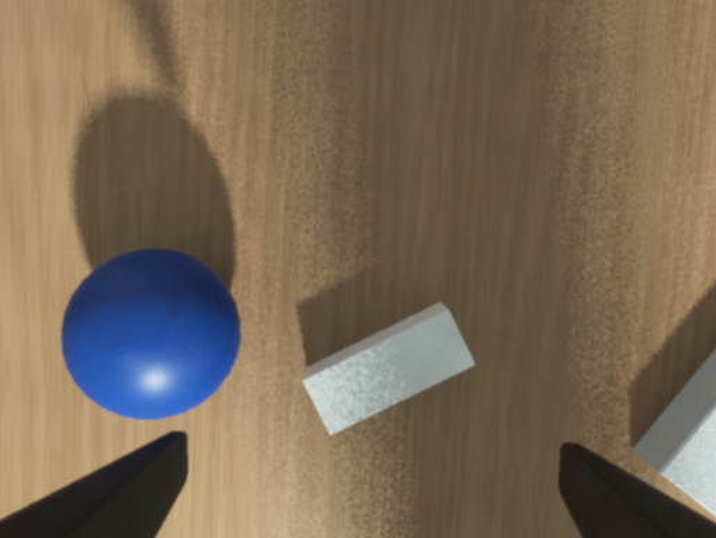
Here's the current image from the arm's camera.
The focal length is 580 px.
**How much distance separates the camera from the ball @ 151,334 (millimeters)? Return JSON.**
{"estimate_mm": 159}

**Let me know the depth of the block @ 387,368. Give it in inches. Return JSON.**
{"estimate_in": 7.7}

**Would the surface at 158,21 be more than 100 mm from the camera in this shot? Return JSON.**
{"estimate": true}

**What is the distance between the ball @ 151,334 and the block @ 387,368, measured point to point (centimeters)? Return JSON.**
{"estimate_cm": 7.6}

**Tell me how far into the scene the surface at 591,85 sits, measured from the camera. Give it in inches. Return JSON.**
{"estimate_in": 8.1}

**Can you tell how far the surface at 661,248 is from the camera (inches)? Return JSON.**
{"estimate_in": 8.3}

